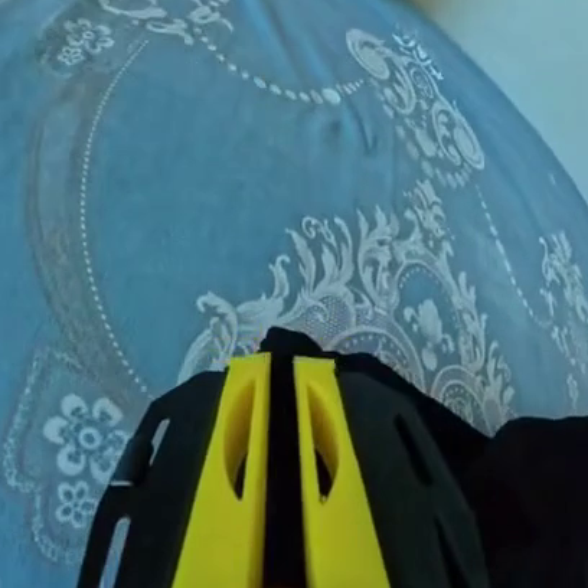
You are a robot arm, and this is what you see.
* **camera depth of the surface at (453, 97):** 0.907 m.
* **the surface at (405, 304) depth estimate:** 0.526 m.
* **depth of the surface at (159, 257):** 0.356 m.
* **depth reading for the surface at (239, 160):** 0.454 m.
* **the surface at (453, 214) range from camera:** 0.687 m.
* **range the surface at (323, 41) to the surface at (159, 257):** 0.554 m.
